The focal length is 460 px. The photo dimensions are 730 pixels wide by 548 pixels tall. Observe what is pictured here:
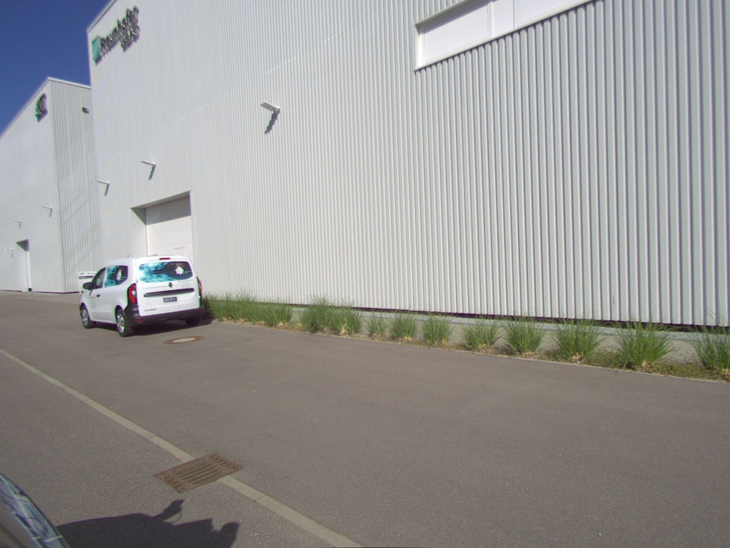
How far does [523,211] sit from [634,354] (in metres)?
3.93

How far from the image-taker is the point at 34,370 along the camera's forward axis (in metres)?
7.87

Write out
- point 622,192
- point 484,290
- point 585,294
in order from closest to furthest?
point 622,192, point 585,294, point 484,290

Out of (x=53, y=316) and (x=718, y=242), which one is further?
(x=53, y=316)

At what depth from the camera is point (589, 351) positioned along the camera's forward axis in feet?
19.0

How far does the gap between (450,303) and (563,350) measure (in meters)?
4.13

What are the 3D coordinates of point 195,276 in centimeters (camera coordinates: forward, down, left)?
(1132, 6, 415)

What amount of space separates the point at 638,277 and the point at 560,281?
4.20 ft

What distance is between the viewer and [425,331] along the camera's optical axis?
7674 millimetres

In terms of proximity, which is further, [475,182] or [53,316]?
[53,316]

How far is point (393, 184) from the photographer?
1098 cm

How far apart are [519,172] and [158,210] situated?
18.5 meters

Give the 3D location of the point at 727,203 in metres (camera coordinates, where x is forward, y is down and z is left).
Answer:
(6.60, -1.01, -5.39)

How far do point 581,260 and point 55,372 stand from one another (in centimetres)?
906

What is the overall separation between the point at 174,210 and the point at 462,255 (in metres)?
15.6

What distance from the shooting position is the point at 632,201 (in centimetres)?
742

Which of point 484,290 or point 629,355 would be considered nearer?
point 629,355

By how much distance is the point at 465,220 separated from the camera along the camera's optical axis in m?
9.66

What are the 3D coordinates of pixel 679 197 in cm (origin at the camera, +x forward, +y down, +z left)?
(700, -117, -493)

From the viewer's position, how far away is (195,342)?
959 centimetres

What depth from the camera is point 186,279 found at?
11.1 m

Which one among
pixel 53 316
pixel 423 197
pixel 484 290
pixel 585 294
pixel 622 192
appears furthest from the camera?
pixel 53 316

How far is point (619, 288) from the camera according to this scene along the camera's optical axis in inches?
300
